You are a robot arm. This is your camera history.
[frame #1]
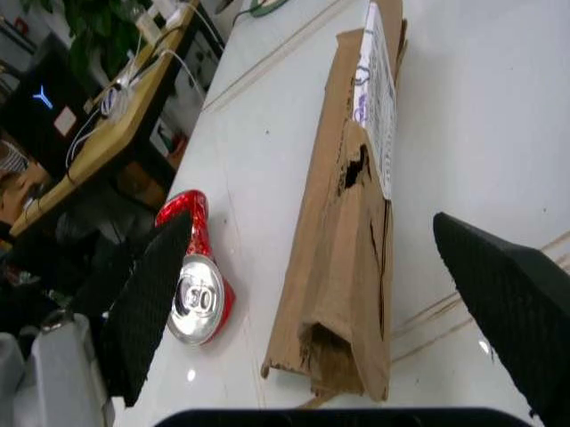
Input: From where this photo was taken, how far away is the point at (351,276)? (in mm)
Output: About 105 millimeters.
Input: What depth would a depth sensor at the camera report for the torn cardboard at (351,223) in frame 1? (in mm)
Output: About 114 millimeters.
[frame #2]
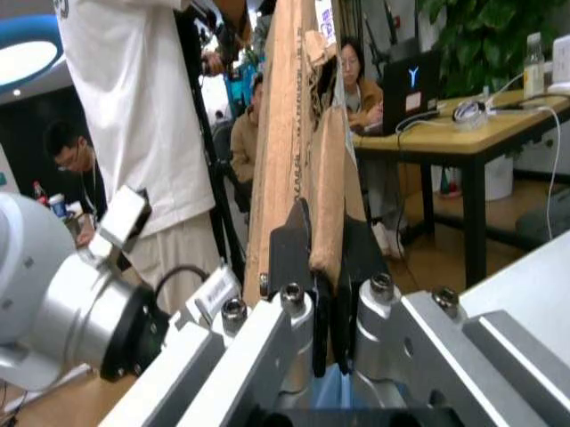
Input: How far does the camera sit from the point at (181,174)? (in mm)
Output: About 822 millimeters.
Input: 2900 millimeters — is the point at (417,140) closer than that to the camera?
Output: Yes.
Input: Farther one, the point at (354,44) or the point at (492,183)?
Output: The point at (492,183).
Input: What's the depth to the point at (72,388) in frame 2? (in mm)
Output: About 1744 millimeters.
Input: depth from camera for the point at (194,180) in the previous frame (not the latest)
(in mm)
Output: About 384 millimeters.
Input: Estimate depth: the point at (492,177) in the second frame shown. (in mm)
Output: About 2296 millimeters.
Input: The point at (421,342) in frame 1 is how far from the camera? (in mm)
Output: About 146 millimeters.
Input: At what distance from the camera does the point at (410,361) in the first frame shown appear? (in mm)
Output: About 146 millimeters.
